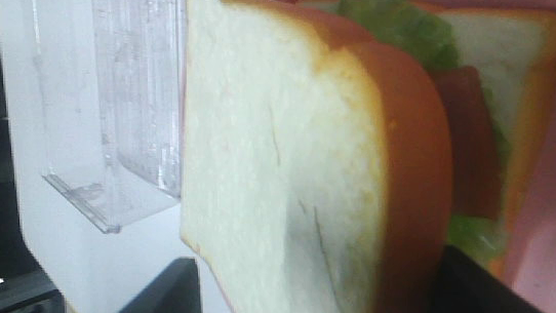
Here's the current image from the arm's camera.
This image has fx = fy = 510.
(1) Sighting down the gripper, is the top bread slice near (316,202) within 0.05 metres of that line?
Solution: yes
